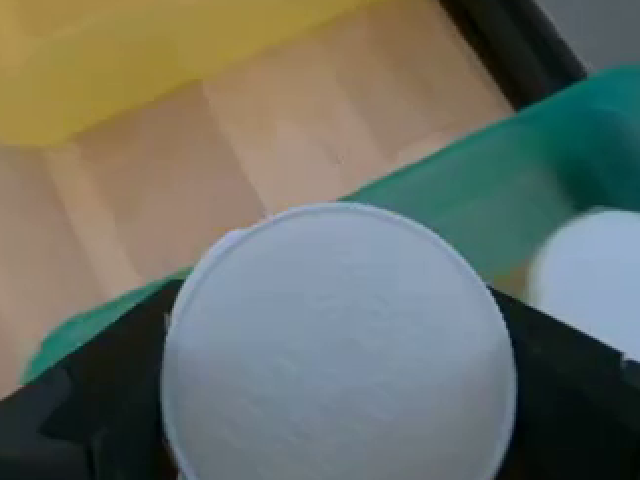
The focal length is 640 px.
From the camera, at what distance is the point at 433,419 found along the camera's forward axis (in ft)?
0.265

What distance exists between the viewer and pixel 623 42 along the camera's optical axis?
0.977 ft

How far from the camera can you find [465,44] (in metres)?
0.249

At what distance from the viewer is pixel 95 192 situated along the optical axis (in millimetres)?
216

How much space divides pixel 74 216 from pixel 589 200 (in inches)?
7.00

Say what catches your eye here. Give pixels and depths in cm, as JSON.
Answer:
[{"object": "white cap", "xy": [336, 368], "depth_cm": 8.1}]

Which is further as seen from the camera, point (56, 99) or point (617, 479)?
point (56, 99)

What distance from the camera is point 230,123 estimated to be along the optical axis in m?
0.229

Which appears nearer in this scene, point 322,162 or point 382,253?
point 382,253

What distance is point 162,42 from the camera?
18.9cm

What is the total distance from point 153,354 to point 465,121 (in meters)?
0.188

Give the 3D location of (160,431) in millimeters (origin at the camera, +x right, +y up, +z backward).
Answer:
(-20, -24, -80)

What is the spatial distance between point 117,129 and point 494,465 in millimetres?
183

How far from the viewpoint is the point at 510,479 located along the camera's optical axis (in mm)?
88

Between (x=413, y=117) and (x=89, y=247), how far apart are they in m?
0.125

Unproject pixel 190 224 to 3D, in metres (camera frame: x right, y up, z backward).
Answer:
(-0.045, 0.006, -0.217)

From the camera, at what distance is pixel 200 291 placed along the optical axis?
83 millimetres

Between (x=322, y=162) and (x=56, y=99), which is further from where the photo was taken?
(x=322, y=162)
